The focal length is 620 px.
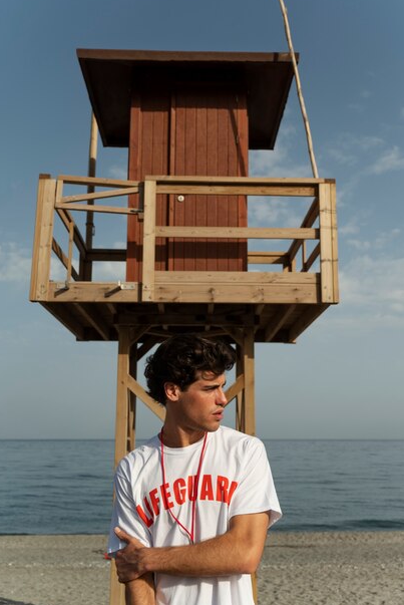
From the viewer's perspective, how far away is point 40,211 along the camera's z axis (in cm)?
773

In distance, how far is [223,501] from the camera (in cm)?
255

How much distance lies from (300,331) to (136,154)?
3.72m

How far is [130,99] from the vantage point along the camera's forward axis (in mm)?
10167

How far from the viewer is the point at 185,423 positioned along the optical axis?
8.85ft

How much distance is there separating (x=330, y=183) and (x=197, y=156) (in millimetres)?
2486

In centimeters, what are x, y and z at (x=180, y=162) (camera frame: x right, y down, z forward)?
(-32, -215, 948)

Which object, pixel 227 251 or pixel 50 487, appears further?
pixel 50 487

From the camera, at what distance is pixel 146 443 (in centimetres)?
285

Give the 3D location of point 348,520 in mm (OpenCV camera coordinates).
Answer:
(8344, 12401, 35397)

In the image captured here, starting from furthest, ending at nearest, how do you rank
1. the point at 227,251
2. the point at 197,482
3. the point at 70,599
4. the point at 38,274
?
the point at 70,599
the point at 227,251
the point at 38,274
the point at 197,482

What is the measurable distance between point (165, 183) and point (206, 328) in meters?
2.46

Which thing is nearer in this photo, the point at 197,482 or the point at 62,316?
the point at 197,482

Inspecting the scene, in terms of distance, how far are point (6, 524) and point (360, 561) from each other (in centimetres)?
2255

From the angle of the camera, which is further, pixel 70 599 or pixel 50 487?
pixel 50 487

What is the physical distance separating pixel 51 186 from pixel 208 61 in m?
3.38

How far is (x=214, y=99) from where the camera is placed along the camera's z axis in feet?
32.1

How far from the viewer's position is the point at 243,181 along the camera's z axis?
7898 mm

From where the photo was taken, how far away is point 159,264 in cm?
913

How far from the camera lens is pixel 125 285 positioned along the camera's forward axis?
7.66 metres

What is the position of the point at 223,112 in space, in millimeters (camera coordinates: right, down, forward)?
(331, -2980, 9726)

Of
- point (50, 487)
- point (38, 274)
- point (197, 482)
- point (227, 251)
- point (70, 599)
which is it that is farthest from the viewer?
point (50, 487)

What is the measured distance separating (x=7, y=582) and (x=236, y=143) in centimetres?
1209
